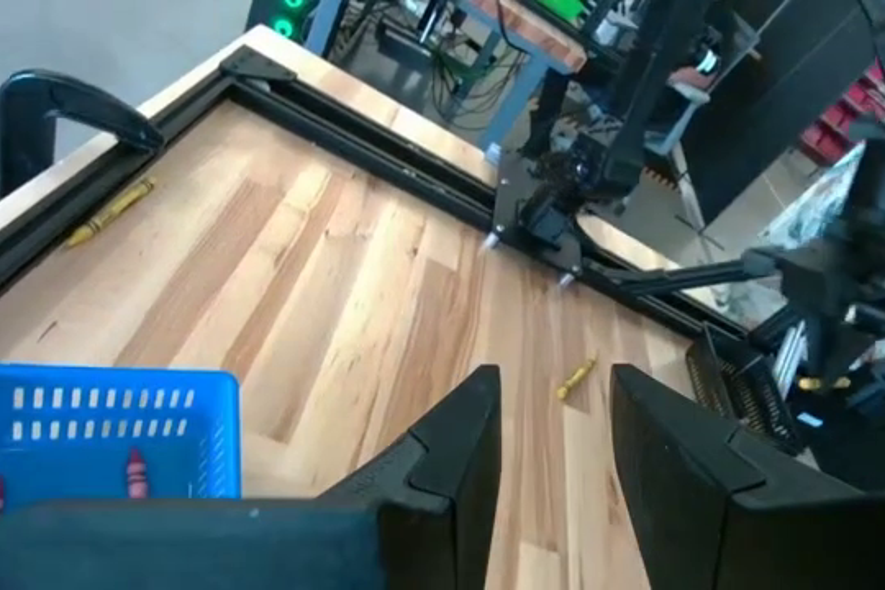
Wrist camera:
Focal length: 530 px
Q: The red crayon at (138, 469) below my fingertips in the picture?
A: Yes.
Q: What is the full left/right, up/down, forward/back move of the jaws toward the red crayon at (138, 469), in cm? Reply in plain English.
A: 21.4 cm left, 13.0 cm down and 14.0 cm forward, relative to the hand.
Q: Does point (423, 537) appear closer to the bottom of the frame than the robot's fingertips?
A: Yes.
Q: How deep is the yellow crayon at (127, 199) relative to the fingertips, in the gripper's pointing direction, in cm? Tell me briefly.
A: 29.6 cm or so.
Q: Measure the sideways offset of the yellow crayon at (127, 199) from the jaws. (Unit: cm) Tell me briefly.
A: Approximately 29.8 cm left.
